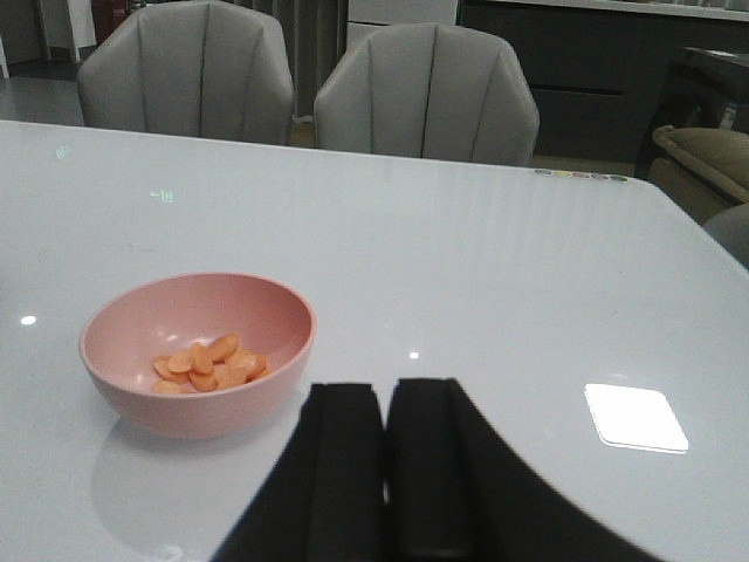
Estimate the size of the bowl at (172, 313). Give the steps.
True span ≈ 13.0 cm
Edges: (81, 355), (308, 355)
Span in pixels = 308 - 81 = 227 px
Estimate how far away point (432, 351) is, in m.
0.444
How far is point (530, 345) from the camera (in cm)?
46.0
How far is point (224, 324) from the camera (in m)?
0.420
